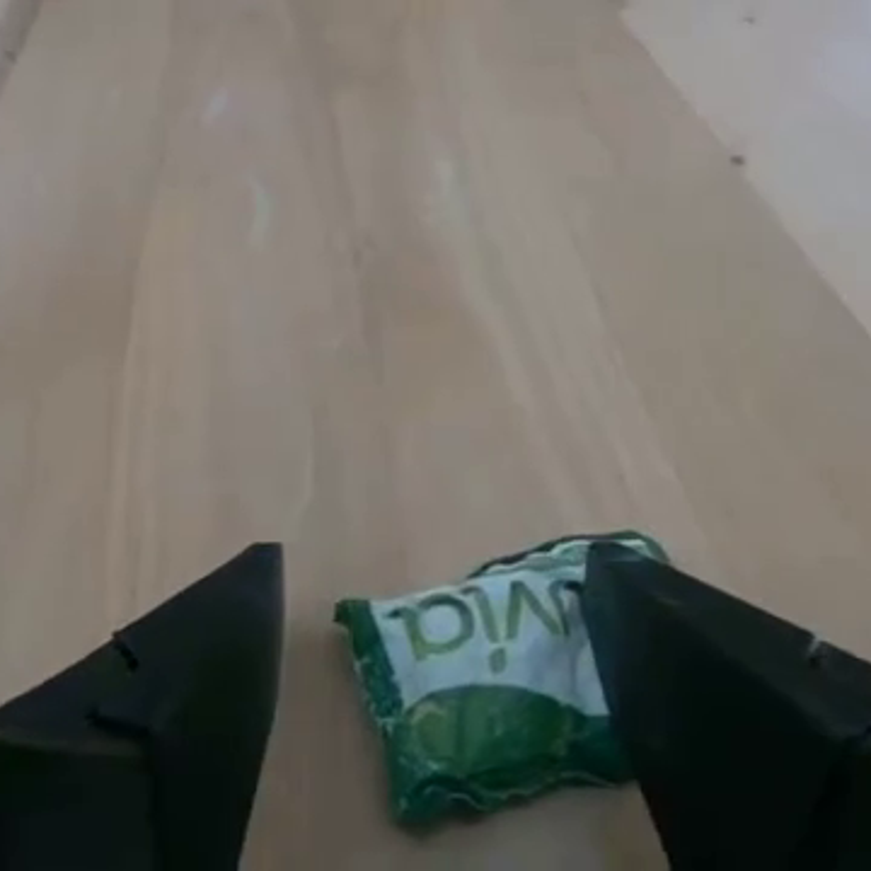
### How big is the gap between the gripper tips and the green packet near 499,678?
1.8 centimeters

